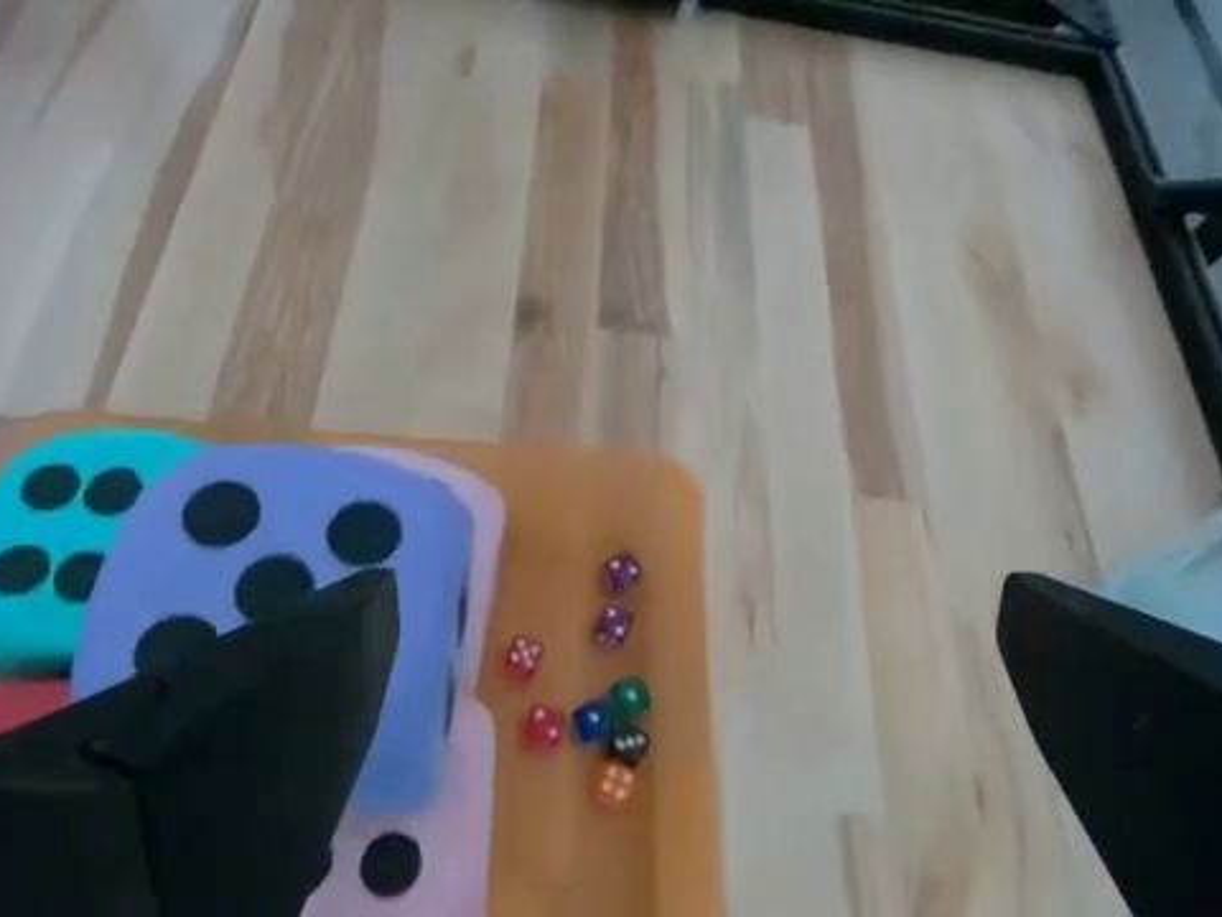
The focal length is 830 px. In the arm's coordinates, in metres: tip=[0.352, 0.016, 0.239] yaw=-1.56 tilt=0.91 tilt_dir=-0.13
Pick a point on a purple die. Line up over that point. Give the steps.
Purple die: at (291, 528)
Spot straight below the gripper: (542, 831)
Gap right in the image ≈ -0.076 m
Gap up in the image ≈ 0.045 m
Image right, in the arm's axes = (cos(yaw), sin(yaw)) = (cos(-1.56), sin(-1.56)) = (0.011, -1.000)
Image up, in the arm's axes = (-sin(yaw), cos(yaw)) = (1.000, 0.011)
Move = gap right · image right + gap up · image up = -0.076 · (0.011, -1.000) + 0.045 · (1.000, 0.011) = (0.044, 0.076) m
New position = tip + move = (0.352, 0.016) + (0.044, 0.076) = (0.396, 0.092) m
Distance to move = √(0.044² + 0.076²) = 0.088 m
Already lined up (within 0.02 m)? 0.088 ≥ 0.02, so no
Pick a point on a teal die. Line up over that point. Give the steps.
Teal die: at (29, 574)
Spot straight below the gripper: (542, 831)
Gap right in the image ≈ -0.170 m
Gap up in the image ≈ 0.059 m
Image right, in the arm's axes = (cos(yaw), sin(yaw)) = (cos(-1.56), sin(-1.56)) = (0.011, -1.000)
Image up, in the arm's axes = (-sin(yaw), cos(yaw)) = (1.000, 0.011)
Move = gap right · image right + gap up · image up = -0.170 · (0.011, -1.000) + 0.059 · (1.000, 0.011) = (0.057, 0.171) m
New position = tip + move = (0.352, 0.016) + (0.057, 0.171) = (0.409, 0.187) m
Distance to move = √(0.057² + 0.171²) = 0.180 m
Already lined up (within 0.02 m)? 0.180 ≥ 0.02, so no
